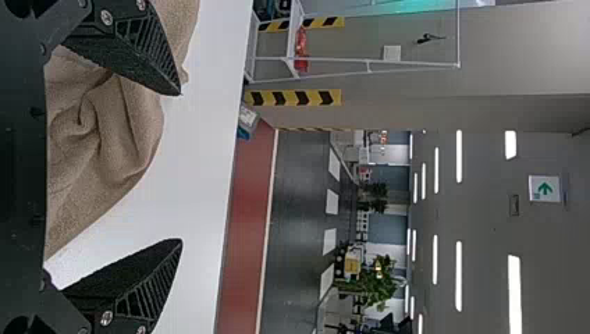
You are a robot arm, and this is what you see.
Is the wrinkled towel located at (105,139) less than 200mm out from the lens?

no

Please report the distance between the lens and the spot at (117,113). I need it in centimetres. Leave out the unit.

30.7

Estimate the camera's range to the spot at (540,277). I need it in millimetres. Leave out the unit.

2936

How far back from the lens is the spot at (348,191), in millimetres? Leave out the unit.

11219

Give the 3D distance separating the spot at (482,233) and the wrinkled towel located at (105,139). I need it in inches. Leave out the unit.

210.6

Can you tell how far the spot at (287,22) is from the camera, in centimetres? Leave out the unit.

249.5

